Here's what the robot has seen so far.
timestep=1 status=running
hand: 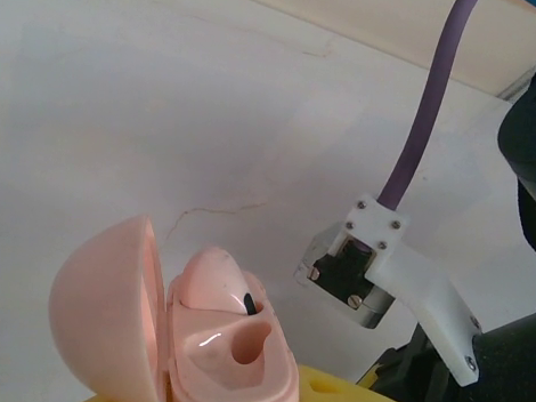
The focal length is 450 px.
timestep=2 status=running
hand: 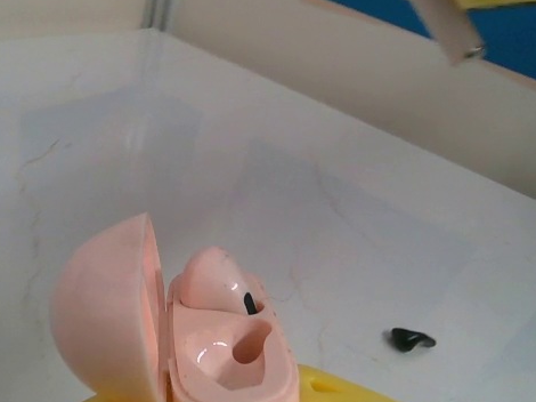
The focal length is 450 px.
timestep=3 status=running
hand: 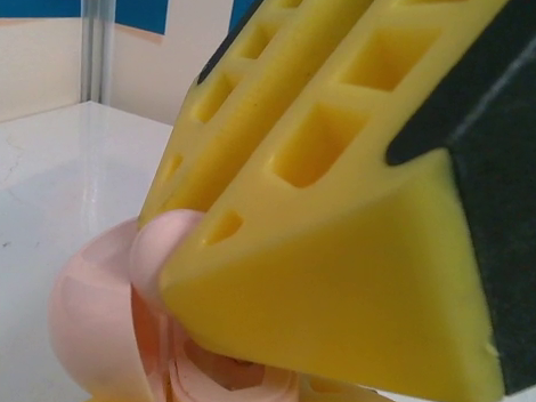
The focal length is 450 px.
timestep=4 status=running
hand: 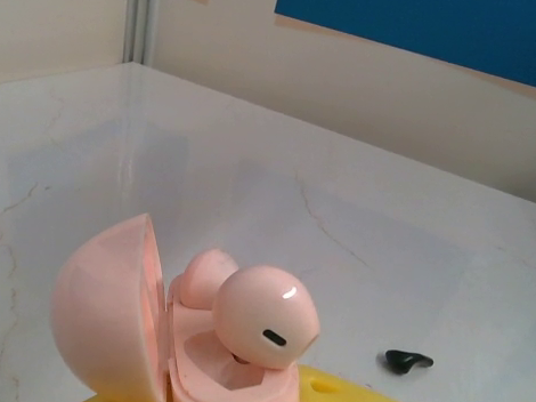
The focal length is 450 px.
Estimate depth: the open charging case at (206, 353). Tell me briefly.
Close to 2.7in.
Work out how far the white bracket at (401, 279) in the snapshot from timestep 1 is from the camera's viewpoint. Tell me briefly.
Roughly 6.6in.
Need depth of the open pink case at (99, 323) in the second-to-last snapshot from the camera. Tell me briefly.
Roughly 2.3in.
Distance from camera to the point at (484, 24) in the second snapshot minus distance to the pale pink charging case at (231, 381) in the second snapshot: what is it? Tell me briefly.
21.8in farther.
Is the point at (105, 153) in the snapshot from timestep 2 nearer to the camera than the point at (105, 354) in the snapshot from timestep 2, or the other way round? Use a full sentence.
The point at (105, 354) in the snapshot from timestep 2 is the nearer one.
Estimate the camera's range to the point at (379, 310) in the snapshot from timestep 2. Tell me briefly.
Close to 12.3in.
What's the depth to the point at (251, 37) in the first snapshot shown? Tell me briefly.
I'd estimate 18.0in.
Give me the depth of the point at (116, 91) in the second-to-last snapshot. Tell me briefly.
It's about 31.7in away.
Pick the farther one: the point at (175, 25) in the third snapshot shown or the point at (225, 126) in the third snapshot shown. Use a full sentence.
I think the point at (175, 25) in the third snapshot shown.
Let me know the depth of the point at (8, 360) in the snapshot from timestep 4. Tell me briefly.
Maybe 8.3in.
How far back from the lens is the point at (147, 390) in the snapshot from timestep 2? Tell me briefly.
It's 2.4in away.
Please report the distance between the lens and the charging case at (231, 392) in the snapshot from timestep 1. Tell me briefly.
2.5in from the camera.
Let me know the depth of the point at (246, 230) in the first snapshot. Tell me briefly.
11.8in.
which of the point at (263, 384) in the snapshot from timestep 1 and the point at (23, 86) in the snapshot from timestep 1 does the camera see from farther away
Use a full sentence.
The point at (23, 86) in the snapshot from timestep 1 is the farther one.
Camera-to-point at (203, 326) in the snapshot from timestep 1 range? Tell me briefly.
Approximately 3.0in.
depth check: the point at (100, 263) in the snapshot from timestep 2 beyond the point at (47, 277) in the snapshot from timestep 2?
No.
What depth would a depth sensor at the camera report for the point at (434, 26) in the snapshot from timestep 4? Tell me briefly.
Its depth is about 24.9in.
